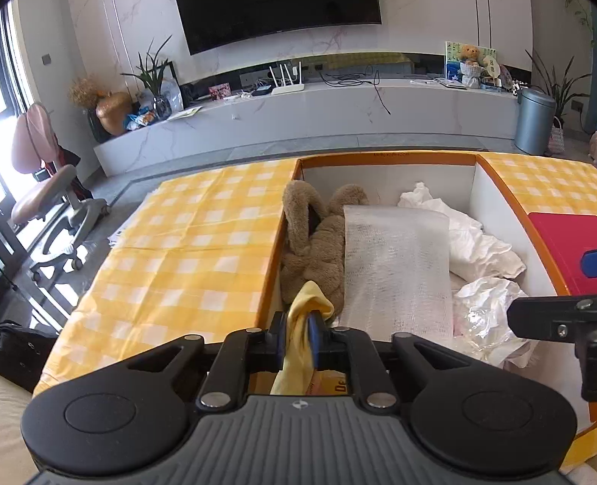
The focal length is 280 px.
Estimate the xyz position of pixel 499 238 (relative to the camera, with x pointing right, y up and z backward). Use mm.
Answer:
(191, 5, -221)

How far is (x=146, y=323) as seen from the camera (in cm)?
29.6

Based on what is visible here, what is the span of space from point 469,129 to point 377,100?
1.959ft

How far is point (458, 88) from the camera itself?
1251mm

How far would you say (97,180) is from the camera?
74.87 inches

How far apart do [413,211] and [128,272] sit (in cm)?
38.7

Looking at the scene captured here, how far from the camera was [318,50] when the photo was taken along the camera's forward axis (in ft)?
4.616

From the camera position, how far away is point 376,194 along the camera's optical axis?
0.302 metres

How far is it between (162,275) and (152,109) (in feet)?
5.788

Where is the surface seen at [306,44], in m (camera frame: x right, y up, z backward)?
(0.047, 1.179, -1.386)

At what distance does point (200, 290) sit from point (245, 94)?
5.160ft

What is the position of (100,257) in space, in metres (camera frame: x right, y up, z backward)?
(-0.940, -0.063, -1.106)

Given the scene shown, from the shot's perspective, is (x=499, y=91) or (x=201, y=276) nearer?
(x=201, y=276)

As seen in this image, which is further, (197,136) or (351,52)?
(197,136)

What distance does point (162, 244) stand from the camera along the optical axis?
404 mm

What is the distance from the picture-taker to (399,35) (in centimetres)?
126.5

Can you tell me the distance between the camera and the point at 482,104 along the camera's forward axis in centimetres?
124.0

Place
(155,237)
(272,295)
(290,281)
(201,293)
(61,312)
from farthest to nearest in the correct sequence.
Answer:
(61,312) > (155,237) > (201,293) > (290,281) > (272,295)

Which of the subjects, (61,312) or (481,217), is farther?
(61,312)

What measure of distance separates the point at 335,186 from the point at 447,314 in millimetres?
190

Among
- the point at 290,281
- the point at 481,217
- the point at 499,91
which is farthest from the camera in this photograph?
the point at 499,91

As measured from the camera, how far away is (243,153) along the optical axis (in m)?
1.558

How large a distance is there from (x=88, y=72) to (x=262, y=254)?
2.427m
